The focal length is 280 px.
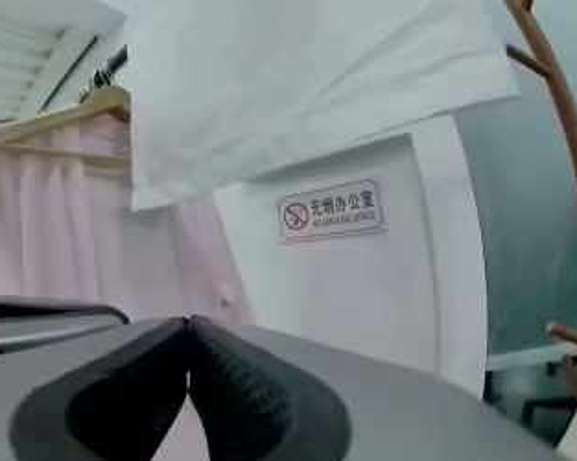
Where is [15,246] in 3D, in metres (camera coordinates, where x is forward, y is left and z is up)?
(0.240, 0.328, -0.035)

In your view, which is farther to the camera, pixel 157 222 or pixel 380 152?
pixel 380 152

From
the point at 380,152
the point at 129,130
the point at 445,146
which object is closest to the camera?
the point at 129,130

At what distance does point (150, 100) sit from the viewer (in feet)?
0.986

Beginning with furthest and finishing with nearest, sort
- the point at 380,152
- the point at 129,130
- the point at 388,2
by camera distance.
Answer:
the point at 380,152 → the point at 129,130 → the point at 388,2

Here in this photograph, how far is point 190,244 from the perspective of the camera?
50.8cm

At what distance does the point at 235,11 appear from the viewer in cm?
24.0

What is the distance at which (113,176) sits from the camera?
391 millimetres

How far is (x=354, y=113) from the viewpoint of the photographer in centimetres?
20.9

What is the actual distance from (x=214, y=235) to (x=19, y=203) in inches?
14.49

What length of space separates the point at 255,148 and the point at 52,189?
0.294m

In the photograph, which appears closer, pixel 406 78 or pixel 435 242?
pixel 406 78

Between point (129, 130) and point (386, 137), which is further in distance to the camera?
point (386, 137)

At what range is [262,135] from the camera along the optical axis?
24.0 centimetres

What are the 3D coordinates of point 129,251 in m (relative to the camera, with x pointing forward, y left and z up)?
(0.402, 0.249, -0.042)

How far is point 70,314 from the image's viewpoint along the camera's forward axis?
0.095 meters

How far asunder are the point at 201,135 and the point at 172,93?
80 millimetres

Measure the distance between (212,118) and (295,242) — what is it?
1.603 feet

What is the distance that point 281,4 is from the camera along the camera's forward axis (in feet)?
0.723

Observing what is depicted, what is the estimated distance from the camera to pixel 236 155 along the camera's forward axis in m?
0.253

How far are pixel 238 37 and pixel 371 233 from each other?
1.624 feet

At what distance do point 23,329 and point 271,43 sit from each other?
281 millimetres

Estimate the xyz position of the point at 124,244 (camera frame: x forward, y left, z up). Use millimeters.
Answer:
(395, 256, -30)
